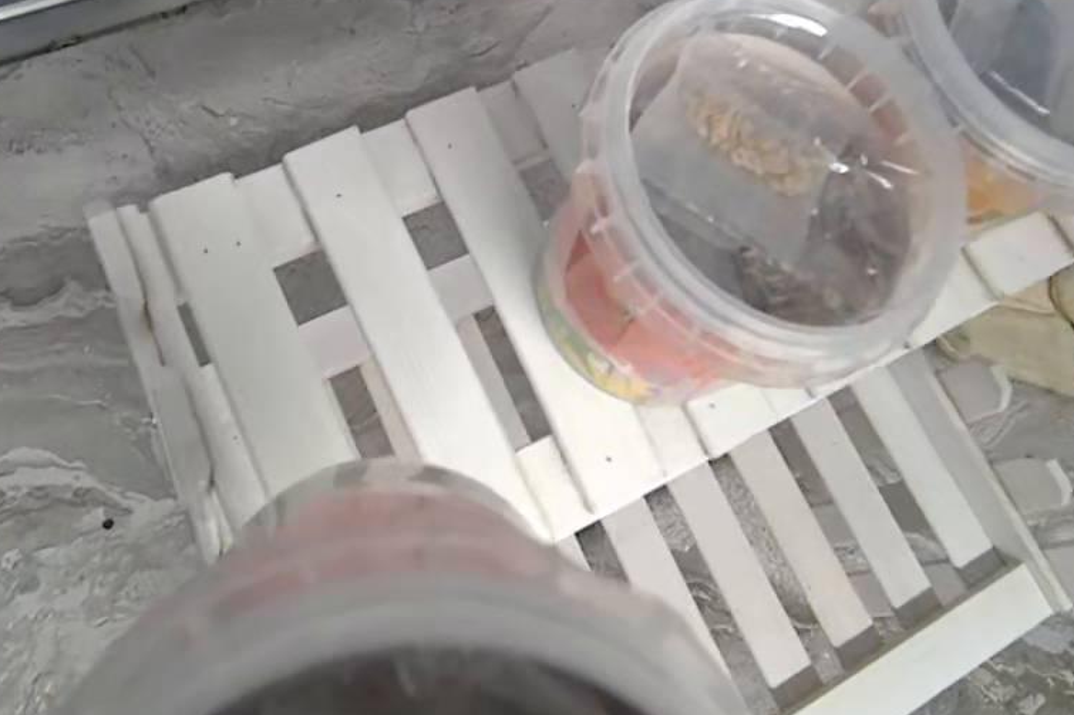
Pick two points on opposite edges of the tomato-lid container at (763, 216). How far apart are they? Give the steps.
True size ≈ 6.8 cm
Edges: (579, 157), (953, 263)
Size in the image = √((953 - 579)² + (263 - 157)²) = 389 px
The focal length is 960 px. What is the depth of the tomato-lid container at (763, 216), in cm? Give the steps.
Distance from the camera = focal length · true size / size in the image = 960 · 6.8 / 389 = 16.8 cm
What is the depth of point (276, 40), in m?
0.55
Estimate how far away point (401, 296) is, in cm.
21.6
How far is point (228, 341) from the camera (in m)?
0.20
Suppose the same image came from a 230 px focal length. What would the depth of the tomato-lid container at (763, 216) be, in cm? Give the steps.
Distance from the camera = focal length · true size / size in the image = 230 · 6.8 / 389 = 4.0 cm
